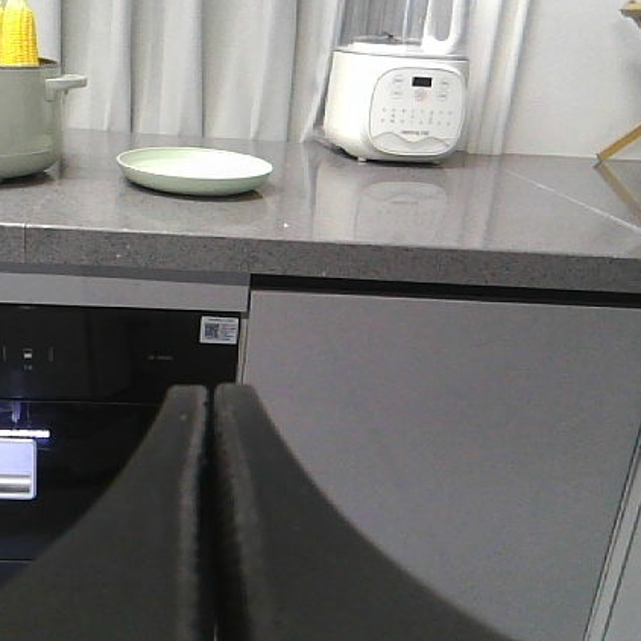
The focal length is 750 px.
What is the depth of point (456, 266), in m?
0.769
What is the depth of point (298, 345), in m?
0.798
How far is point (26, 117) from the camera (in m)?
0.866
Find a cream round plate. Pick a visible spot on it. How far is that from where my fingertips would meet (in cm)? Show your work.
Where the fingertips would meet: pixel (214, 440), depth: about 12.0 cm
Cream round plate: pixel (186, 163), depth: about 102.4 cm
Ahead = object depth - fingertip depth = 102.4 - 12.0 = 90.4 cm
Right of the fingertips: about -3.8 cm
Down from the fingertips: about -15.3 cm
Straight-line distance = sqrt(ahead^2 + right^2 + down^2) = sqrt(90.4^2 + (-3.8)^2 + (-15.3)^2) = 91.8 cm
